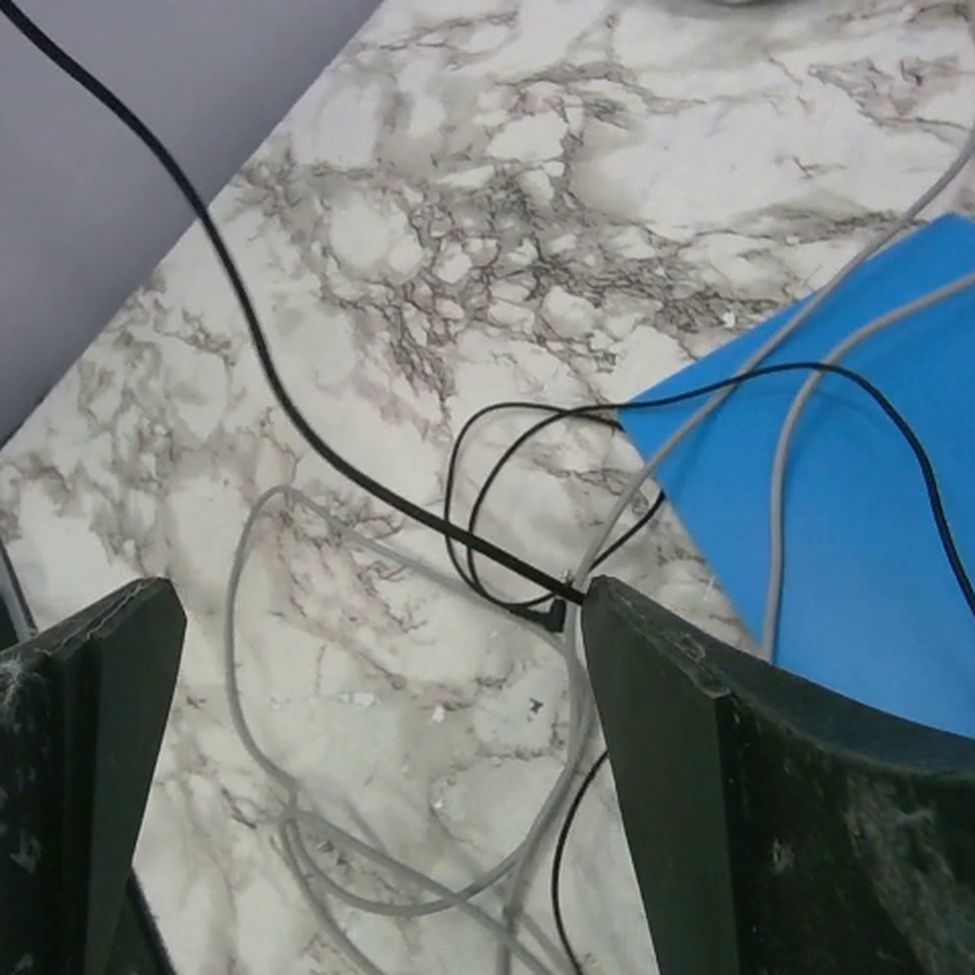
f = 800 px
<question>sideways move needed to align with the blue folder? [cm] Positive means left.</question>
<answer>-16.7</answer>
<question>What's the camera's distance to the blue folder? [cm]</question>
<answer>26.7</answer>
